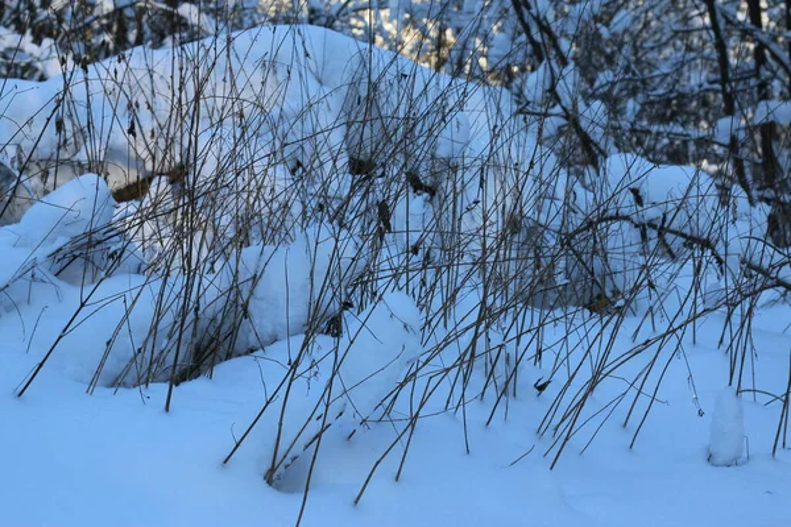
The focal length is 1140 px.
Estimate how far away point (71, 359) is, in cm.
246.2
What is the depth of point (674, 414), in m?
2.662
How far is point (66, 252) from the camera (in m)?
2.899
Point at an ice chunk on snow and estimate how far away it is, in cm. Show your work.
Pixel: (727, 430)
Edge pixels: (724, 465), (731, 388)
Span in the image = sqrt((731 - 724)**2 + (465 - 388)**2) = 77 px
Physical span ~ 16.0 cm
Depth = focal length * physical span / span in the image = 1140 * 16.0 / 77 = 236.9 cm
